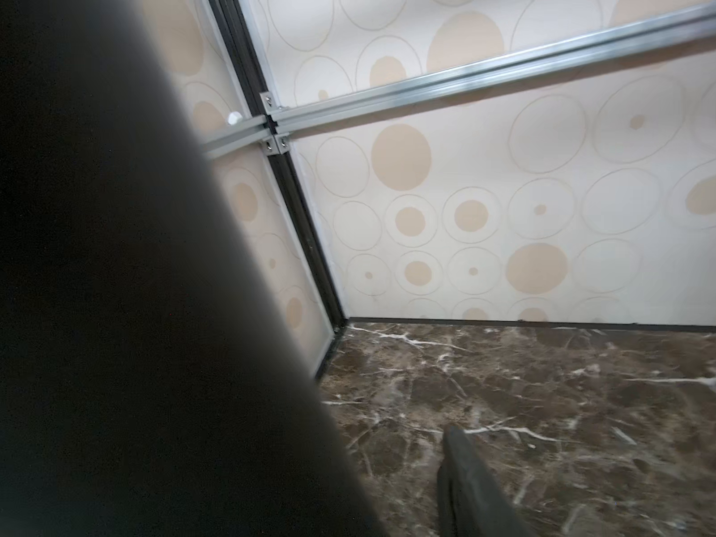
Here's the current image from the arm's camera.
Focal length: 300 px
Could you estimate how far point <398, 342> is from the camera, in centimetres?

Depth: 59.8 centimetres.

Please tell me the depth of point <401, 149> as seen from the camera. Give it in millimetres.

Its depth is about 499 millimetres.

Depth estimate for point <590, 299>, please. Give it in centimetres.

53.6 centimetres or so.

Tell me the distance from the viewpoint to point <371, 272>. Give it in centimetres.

66.6 centimetres or so.

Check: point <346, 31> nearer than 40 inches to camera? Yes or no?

Yes

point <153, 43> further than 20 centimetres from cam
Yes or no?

Yes

